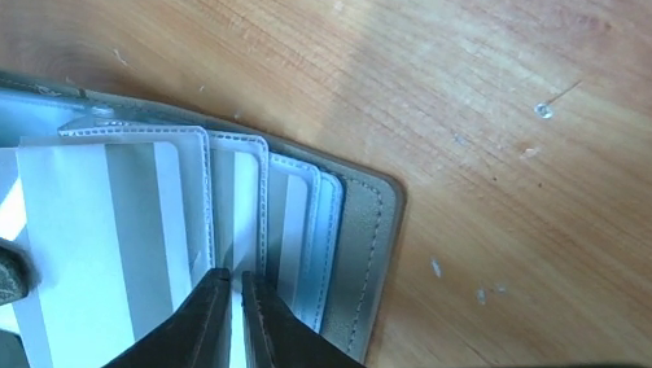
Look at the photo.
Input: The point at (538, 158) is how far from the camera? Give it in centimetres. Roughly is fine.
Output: 11
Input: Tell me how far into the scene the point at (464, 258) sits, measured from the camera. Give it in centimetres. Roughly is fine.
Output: 12
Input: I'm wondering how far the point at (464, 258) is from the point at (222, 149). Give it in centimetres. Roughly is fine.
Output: 6
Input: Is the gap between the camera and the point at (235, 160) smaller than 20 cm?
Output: yes
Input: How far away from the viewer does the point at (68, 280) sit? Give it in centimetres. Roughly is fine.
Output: 15
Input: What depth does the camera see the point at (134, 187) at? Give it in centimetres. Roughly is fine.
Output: 14
